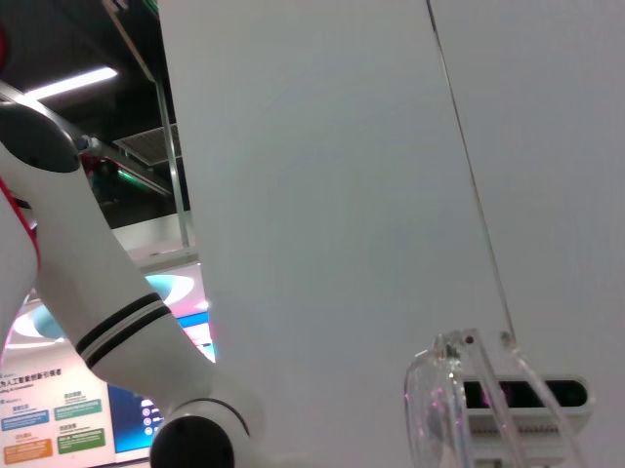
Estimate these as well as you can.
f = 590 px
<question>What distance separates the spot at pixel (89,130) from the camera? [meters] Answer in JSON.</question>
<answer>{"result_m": 3.861}</answer>
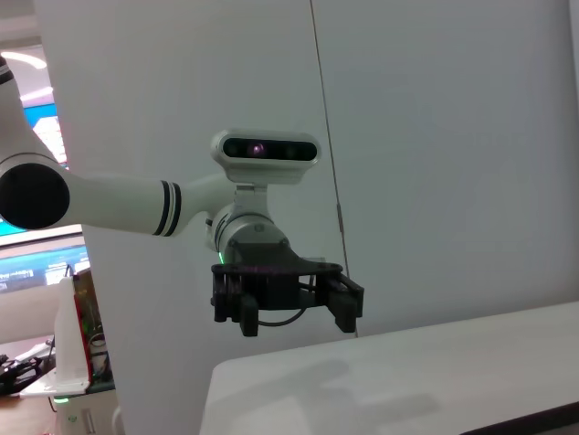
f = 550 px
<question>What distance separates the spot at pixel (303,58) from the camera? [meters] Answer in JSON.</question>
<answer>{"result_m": 0.784}</answer>
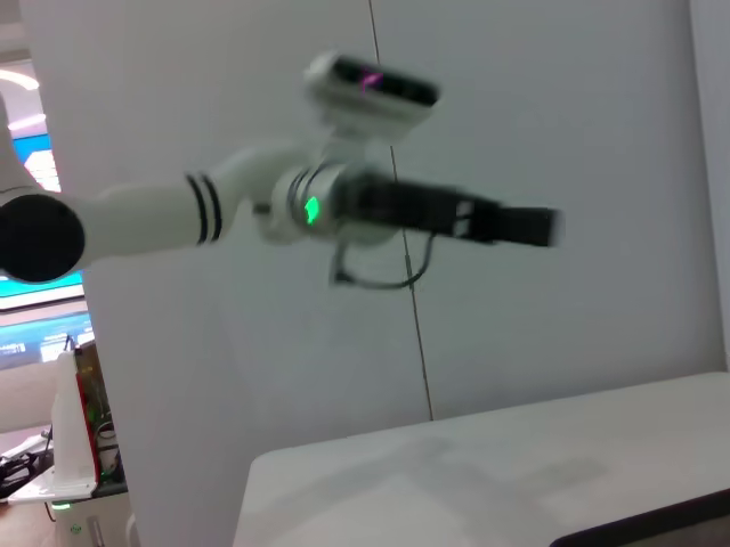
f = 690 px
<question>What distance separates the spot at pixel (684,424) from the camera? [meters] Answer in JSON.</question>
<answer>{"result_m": 0.712}</answer>
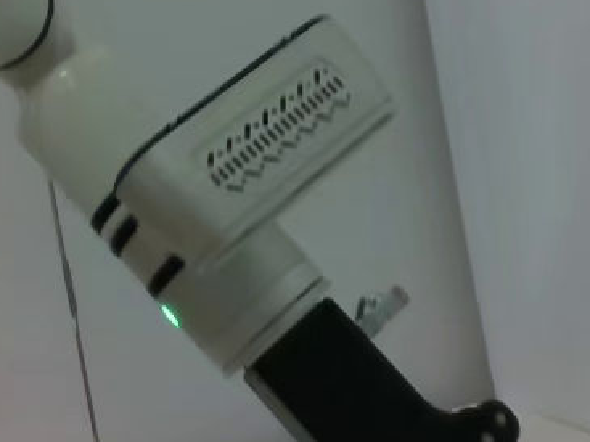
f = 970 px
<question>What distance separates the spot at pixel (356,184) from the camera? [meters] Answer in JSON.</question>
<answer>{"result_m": 0.882}</answer>
